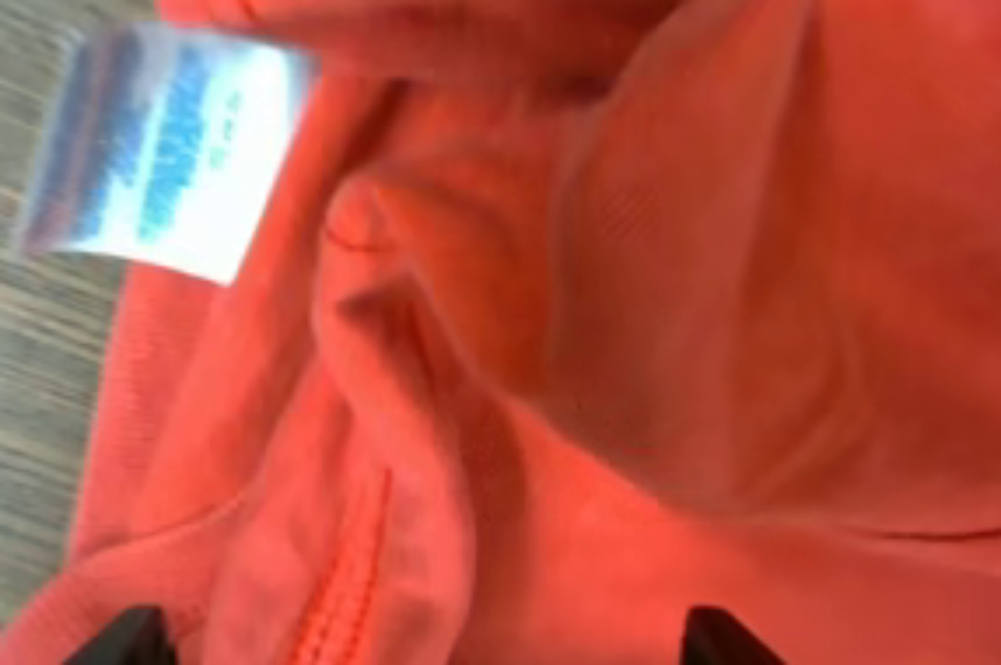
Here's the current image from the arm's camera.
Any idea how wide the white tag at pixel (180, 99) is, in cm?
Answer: 3.2 centimetres
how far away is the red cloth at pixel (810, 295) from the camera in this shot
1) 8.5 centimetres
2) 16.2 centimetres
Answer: 2
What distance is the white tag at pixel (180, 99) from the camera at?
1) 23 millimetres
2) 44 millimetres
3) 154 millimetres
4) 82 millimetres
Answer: 3
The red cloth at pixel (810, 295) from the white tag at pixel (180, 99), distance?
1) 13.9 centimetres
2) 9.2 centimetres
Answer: 2
